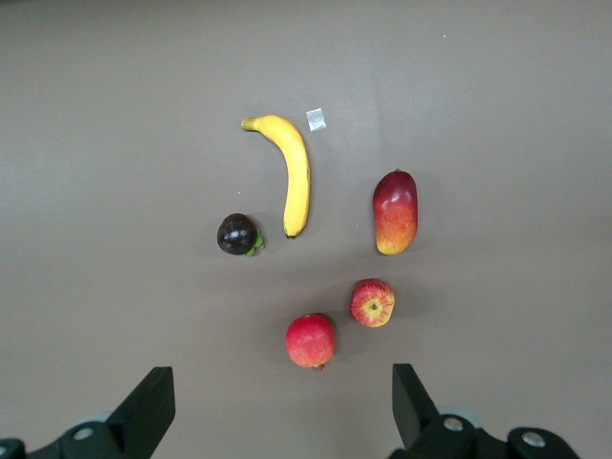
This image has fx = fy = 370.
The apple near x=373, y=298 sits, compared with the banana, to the right in the photo.
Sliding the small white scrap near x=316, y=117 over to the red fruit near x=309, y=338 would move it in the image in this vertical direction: down.
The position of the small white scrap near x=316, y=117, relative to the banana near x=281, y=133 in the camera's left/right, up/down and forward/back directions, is 5.0 cm right, 3.0 cm up and 2.0 cm forward.
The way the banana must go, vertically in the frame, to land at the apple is down.
